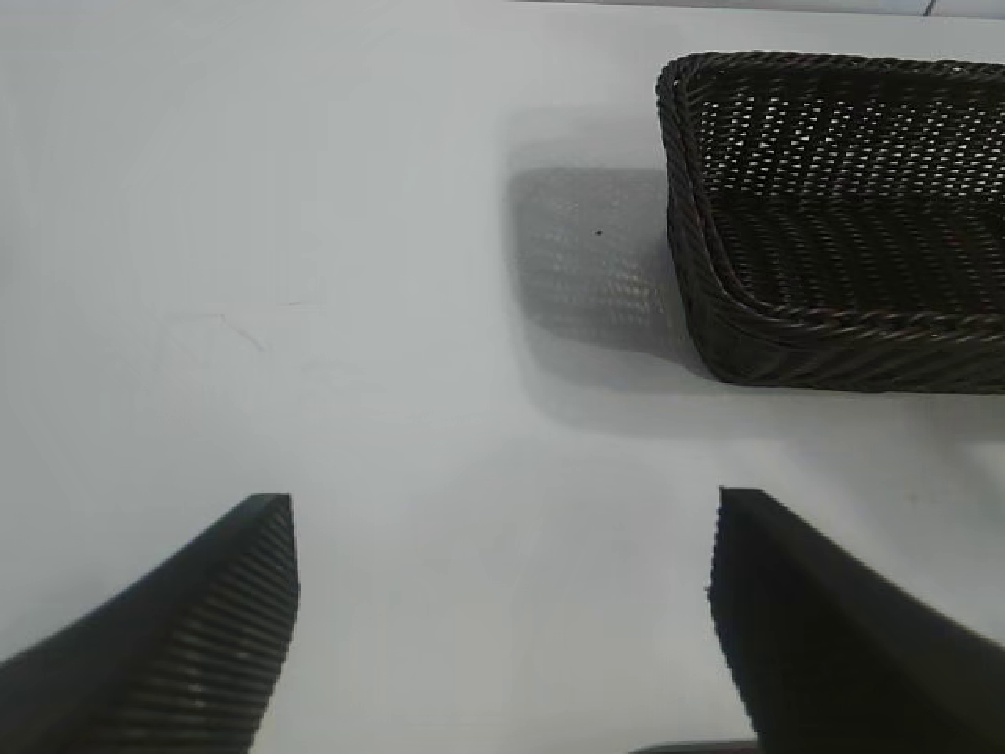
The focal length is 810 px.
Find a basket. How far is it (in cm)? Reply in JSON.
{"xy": [836, 215], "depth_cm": 50.9}
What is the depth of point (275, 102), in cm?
55.4
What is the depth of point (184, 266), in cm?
46.0
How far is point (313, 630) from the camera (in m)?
0.343
